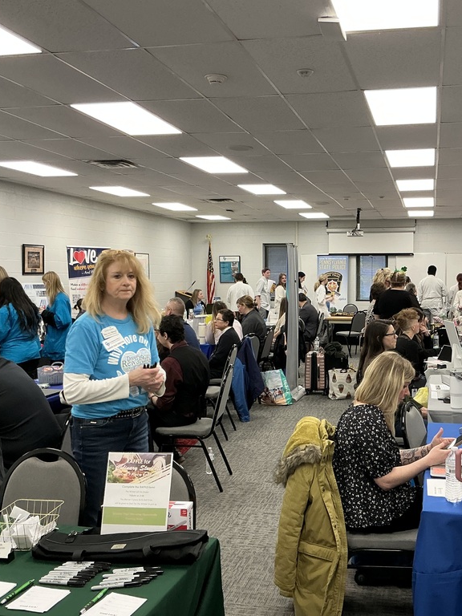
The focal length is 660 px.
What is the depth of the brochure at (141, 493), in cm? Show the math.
Opposite edges: (136, 452), (136, 532)
Real span ≈ 26.0 cm
Apparent span = 532 - 452 = 80 px
Distance from the camera = focal length * real span / apparent span = 660 * 26.0 / 80 = 214.5 cm
